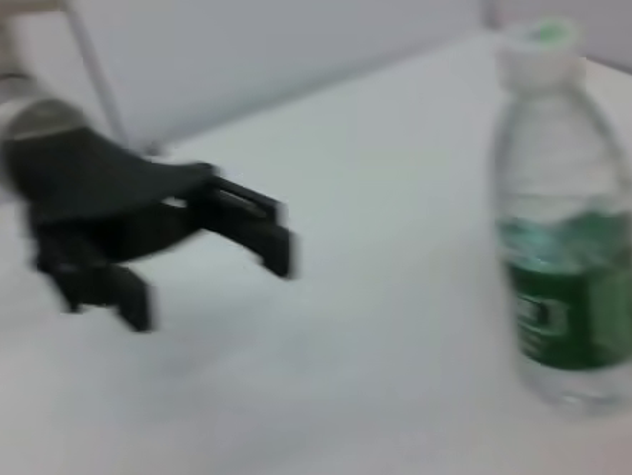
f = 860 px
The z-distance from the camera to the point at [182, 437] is 46.8 cm.
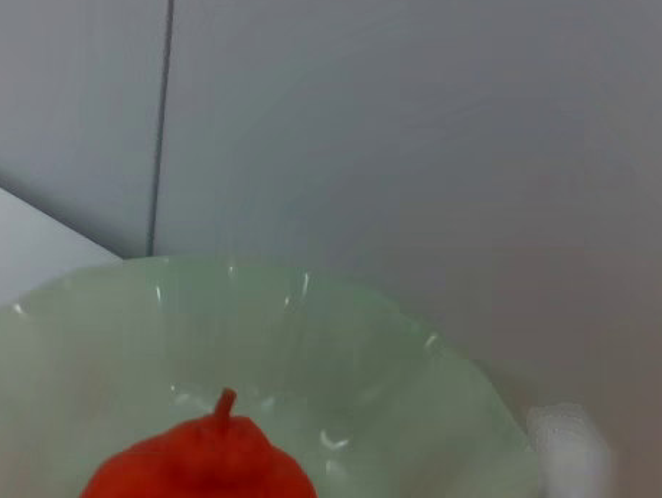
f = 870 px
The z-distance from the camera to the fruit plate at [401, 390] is 36.8 cm.
